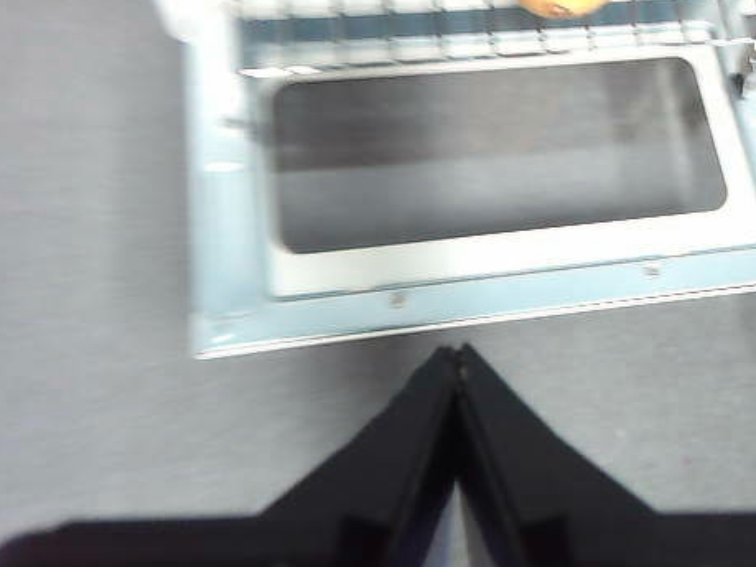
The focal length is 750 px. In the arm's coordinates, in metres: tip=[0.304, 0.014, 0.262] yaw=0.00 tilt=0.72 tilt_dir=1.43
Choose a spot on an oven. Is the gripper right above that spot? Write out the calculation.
Oven: at (420, 155)
Spot straight below the gripper: (398, 462)
Gap right in the picture ≈ 0.010 m
Gap up in the picture ≈ 0.157 m
Picture right, in the arm's axes = (cos(yaw), sin(yaw)) = (cos(0.00), sin(0.00)) = (1.000, 0.000)
Picture up, in the arm's axes = (-sin(yaw), cos(yaw)) = (0.000, 1.000)
Move = gap right * picture right + gap up * picture up = 0.010 * (1.000, 0.000) + 0.157 * (0.000, 1.000) = (0.010, 0.157) m
New position = tip + move = (0.304, 0.014) + (0.010, 0.157) = (0.314, 0.171) m
Length of the move = sqrt(0.010^2 + 0.157^2) = 0.157 m
Lined up (within 0.02 m)? 0.157 >= 0.02, so no
